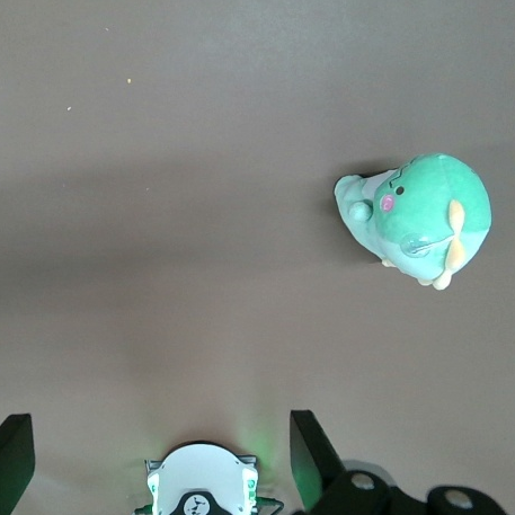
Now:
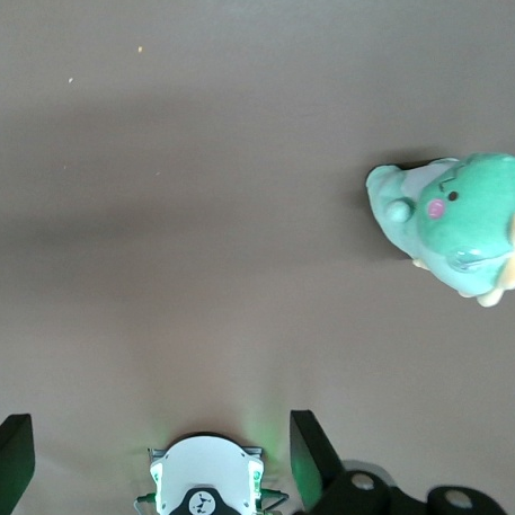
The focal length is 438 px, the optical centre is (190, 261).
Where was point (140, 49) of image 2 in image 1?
[129, 80]
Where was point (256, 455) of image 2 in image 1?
[250, 464]
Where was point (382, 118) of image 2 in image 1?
[343, 134]
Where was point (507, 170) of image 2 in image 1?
[442, 166]
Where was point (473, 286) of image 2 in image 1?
[426, 271]
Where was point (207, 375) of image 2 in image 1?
[199, 382]
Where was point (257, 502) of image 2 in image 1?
[253, 511]
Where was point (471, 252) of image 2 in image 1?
[420, 239]
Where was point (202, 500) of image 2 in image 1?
[196, 503]
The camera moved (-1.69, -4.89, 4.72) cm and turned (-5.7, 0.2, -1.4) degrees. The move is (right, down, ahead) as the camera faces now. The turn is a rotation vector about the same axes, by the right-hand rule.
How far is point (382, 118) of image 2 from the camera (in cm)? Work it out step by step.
Match in image 1: (343, 134)
Lens distortion: small
Without the rotation = (343, 134) rotated by (5.7, -0.2, 1.4) degrees = (350, 89)
Disparity in x = 350 − 382 = -32 px
Pixels from centre = 350 − 190 = 160 px
Depth = (focal length × move right − pixels from centre × move ahead) / disparity = (438 × (-1.69) − 160 × 4.72) / (-32) = (-740.22 − 755.2) / (-32) = -1495.42 / (-32) = 46.7 cm
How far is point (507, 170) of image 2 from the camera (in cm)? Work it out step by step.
Match in image 1: (442, 166)
Lens distortion: small
Without the rotation = (442, 166) rotated by (5.7, -0.2, 1.4) degrees = (449, 126)
Disparity in x = 449 − 507 = -58 px
Pixels from centre = 449 − 190 = 259 px
Depth = (focal length × move right − pixels from centre × move ahead) / disparity = (438 × (-1.69) − 259 × 4.72) / (-58) = (-740.22 − 1222.48) / (-58) = -1962.7 / (-58) = 33.8 cm
